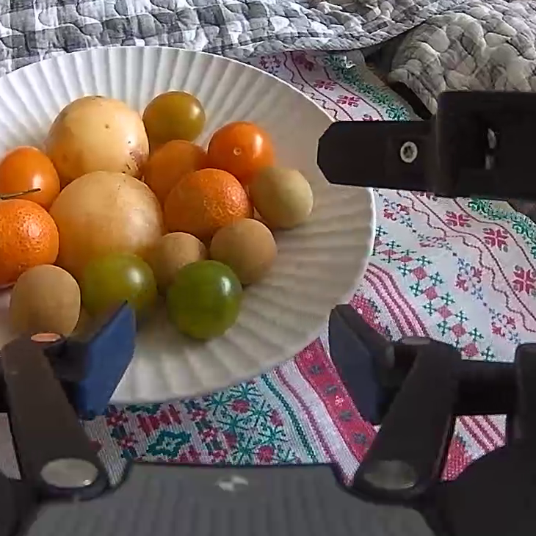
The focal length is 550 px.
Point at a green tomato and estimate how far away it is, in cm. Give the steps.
Position in the image: (205, 294)
Edge pixels: (191, 336), (216, 261)
Size in pixels = sqrt((216 - 191)^2 + (336 - 261)^2) = 79 px
Actual size: about 2.8 cm
Depth = focal length * actual size / size in pixels = 550 * 2.8 / 79 = 19.5 cm
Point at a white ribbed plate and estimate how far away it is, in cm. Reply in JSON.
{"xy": [319, 264], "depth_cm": 21.7}
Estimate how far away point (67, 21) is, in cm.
32.3
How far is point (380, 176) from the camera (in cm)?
11.8
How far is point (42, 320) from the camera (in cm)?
17.3
